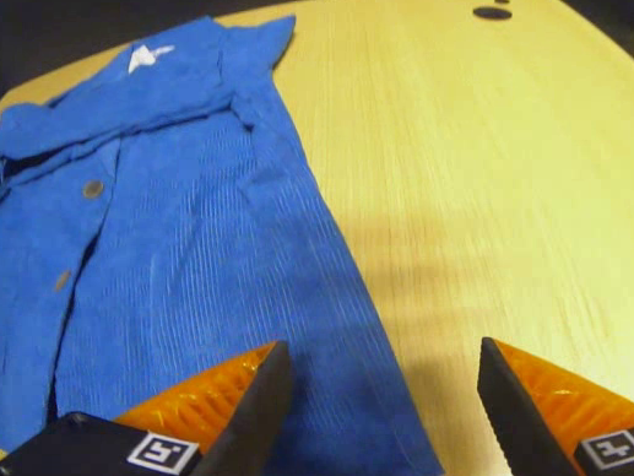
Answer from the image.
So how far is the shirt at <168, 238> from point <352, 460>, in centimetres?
20.8 centimeters
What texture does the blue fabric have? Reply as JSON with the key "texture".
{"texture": "ribbed"}
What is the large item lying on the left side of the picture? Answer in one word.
Shirt
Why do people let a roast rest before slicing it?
So it keeps more of its juices
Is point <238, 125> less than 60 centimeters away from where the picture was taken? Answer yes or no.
yes
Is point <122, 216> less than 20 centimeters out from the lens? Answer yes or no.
no
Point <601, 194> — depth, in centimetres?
22.8 centimeters
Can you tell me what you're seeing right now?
A blue garment with buttons is laid out on a light wooden table, with my two black and orange gripper fingers at the bottom of the view.
